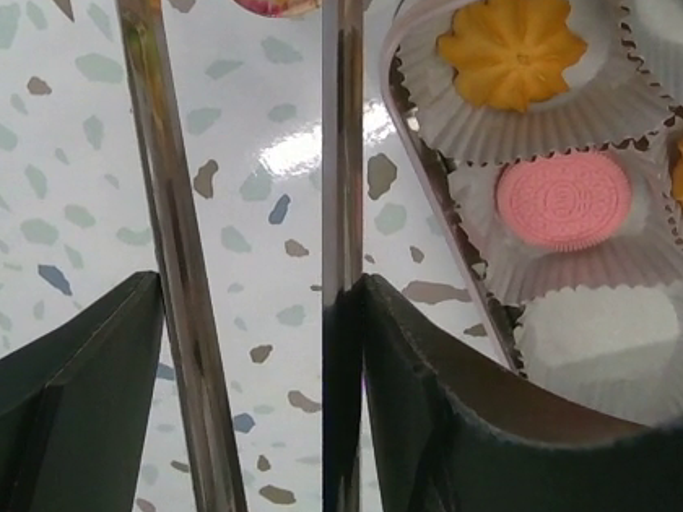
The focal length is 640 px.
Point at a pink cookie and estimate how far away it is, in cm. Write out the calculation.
Position in the image: (563, 202)
Edges: (502, 216), (629, 189)
Apparent size = sqrt((629 - 502)**2 + (216 - 189)**2) = 130 px
Physical size ~ 4.3 cm
Depth = focal length * physical size / apparent size = 640 * 4.3 / 130 = 21.2 cm
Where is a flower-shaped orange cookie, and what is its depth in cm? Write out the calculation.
Position in the image: (508, 47)
Edges: (455, 77), (566, 27)
Apparent size = sqrt((566 - 455)**2 + (77 - 27)**2) = 122 px
Physical size ~ 3.7 cm
Depth = focal length * physical size / apparent size = 640 * 3.7 / 122 = 19.4 cm
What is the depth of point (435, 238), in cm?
25.9
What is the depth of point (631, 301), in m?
0.243
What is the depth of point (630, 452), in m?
0.039
